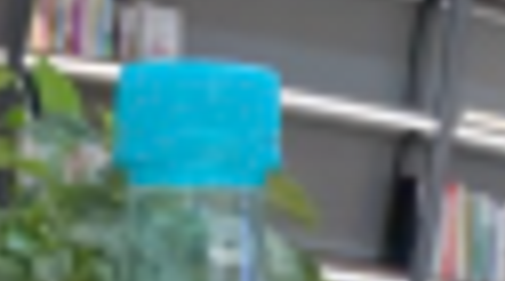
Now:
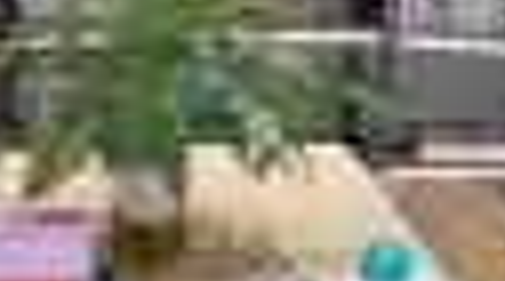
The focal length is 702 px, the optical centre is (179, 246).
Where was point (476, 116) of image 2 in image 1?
out of view
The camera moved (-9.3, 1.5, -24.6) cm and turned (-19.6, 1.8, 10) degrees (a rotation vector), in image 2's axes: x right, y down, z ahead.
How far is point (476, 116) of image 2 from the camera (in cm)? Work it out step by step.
Same point in image 1: out of view, so can't triangulate
Estimated depth ≈ 236.8 cm
